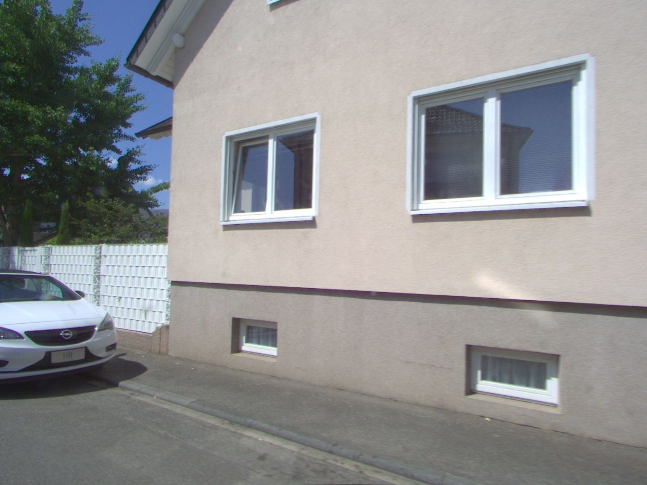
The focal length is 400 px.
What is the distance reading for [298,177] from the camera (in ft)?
31.3

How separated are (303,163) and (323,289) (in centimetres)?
504

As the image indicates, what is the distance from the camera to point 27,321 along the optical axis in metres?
5.06

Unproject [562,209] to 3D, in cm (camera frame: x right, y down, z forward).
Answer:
(232, -31, 372)

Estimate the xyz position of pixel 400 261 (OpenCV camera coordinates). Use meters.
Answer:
(0.92, 0.21, 4.66)

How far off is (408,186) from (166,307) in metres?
5.06

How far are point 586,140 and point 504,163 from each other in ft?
2.86

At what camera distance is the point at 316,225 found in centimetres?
540

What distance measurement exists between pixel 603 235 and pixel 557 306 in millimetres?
771

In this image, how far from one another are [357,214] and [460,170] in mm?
1362

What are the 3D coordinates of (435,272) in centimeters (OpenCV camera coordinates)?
(127, 33, 443)

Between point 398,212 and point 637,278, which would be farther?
point 398,212

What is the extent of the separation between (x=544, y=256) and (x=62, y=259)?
10109mm

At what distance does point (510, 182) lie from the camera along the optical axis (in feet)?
14.3

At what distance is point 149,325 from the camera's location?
7.63m

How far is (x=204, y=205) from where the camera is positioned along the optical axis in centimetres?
668

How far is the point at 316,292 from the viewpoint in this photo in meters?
5.35

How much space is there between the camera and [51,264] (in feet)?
32.6

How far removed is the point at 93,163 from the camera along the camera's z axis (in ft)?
41.5

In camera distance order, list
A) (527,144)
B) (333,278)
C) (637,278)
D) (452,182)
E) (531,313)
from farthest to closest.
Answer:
(333,278), (452,182), (527,144), (531,313), (637,278)

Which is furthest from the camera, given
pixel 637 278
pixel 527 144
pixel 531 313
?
pixel 527 144

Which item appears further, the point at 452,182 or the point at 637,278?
the point at 452,182

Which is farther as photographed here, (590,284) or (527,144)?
(527,144)
